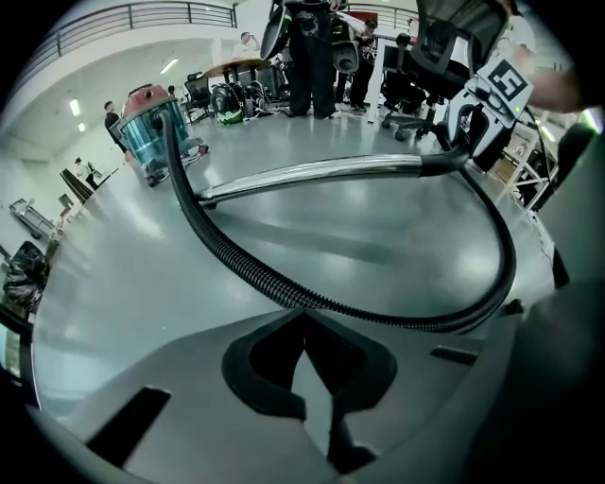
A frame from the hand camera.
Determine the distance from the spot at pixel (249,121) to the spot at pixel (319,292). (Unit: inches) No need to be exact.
About 64 in.
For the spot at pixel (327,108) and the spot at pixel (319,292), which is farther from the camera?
The spot at pixel (327,108).
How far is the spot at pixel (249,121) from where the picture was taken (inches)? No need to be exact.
About 44 in.
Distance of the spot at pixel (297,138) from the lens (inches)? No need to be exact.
About 25 in.
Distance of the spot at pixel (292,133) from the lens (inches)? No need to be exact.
About 27 in.
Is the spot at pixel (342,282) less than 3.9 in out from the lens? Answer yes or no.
No.
